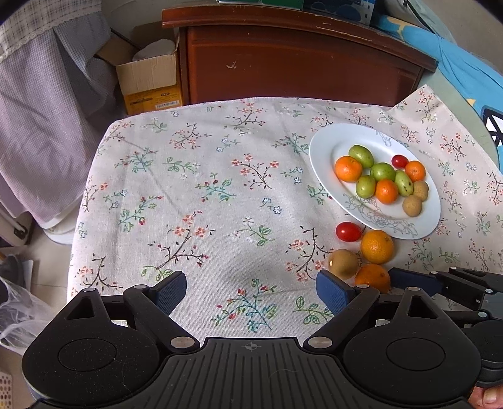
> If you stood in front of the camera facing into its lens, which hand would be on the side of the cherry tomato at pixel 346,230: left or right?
left
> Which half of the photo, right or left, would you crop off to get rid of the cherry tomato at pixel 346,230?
right
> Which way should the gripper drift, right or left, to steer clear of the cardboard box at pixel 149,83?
right
